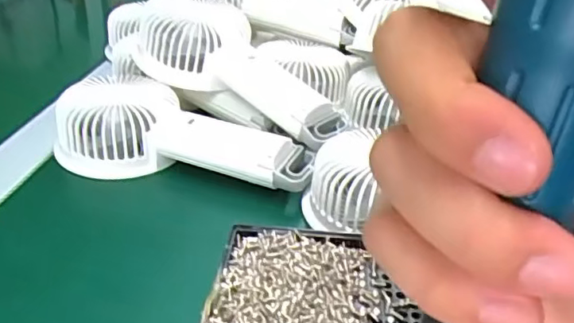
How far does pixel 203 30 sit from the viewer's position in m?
0.404

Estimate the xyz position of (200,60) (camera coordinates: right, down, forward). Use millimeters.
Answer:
(-60, -71, 399)

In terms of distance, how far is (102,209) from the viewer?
359mm

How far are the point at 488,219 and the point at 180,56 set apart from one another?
0.313m

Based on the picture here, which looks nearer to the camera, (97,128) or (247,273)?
(247,273)

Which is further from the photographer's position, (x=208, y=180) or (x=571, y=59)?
(x=208, y=180)

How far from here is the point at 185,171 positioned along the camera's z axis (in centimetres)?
36.9

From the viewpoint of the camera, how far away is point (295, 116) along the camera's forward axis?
37.1cm

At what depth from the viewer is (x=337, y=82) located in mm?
433

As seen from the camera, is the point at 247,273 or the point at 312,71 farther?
the point at 312,71

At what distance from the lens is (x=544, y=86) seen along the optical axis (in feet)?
0.377

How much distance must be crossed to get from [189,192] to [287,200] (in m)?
0.064

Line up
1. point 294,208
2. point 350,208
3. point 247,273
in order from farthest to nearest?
1. point 294,208
2. point 350,208
3. point 247,273

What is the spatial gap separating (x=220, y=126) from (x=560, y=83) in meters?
0.280

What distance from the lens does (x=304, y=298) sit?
0.837 ft

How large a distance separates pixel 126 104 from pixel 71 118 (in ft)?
0.115

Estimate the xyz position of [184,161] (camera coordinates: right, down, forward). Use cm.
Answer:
(-6.6, 0.0, 36.9)

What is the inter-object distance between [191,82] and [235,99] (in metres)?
0.034

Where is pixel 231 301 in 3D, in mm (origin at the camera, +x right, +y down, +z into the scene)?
(-25, 62, 253)

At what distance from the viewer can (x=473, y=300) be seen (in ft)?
0.419

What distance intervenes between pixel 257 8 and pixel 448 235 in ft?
1.251

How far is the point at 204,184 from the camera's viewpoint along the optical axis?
1.192 feet

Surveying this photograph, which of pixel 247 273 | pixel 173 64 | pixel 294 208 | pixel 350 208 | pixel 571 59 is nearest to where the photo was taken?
pixel 571 59
